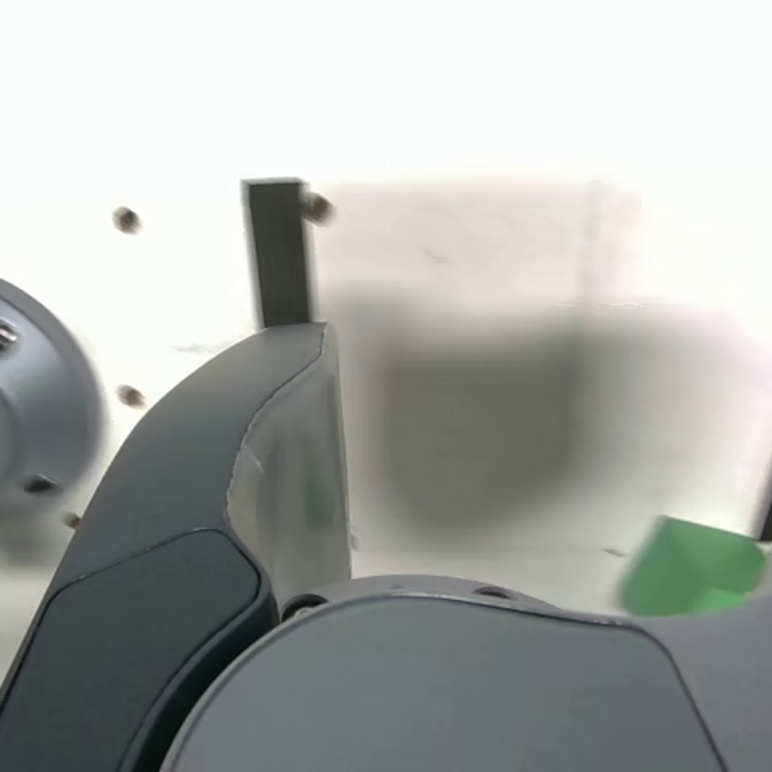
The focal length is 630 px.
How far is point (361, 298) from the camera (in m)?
0.216
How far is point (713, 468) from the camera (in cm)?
23.6
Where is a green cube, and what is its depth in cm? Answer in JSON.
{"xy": [687, 566], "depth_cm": 22.6}
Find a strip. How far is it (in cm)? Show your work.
Pixel: (277, 250)
Edges: (250, 254), (308, 248)
Size in pixels = √((308 − 250)² + (254 − 248)²) = 58 px
Actual size ≈ 2.0 cm
Depth = focal length × actual size ÷ size in pixels = 630 × 2.0 ÷ 58 = 21.7 cm
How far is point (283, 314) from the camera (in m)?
0.220
